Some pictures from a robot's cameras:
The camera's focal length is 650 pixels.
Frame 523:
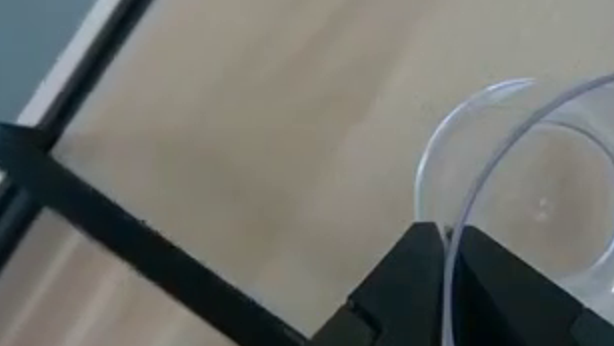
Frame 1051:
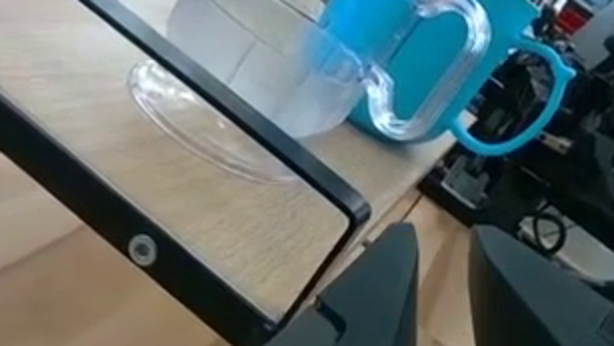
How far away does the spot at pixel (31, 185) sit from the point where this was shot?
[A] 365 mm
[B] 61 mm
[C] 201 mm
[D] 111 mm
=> A
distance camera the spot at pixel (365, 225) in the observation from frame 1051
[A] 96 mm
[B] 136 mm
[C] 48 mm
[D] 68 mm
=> B
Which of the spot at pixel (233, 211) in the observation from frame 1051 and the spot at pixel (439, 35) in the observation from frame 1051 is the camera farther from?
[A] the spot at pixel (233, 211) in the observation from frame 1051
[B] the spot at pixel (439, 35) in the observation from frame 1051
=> B
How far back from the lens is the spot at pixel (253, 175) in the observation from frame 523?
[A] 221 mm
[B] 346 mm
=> A
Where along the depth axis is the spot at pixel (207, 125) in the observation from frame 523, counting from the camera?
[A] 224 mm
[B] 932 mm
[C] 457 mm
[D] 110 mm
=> A
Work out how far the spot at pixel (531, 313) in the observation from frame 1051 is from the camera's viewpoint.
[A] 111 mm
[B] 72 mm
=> B
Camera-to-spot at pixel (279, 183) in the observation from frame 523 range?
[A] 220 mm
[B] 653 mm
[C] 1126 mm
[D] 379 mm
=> A
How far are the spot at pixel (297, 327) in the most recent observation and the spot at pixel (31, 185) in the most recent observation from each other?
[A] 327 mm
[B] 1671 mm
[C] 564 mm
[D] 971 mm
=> A
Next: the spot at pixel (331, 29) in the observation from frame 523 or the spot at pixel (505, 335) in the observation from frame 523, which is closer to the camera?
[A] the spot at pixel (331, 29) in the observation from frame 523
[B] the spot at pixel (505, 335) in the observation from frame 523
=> B
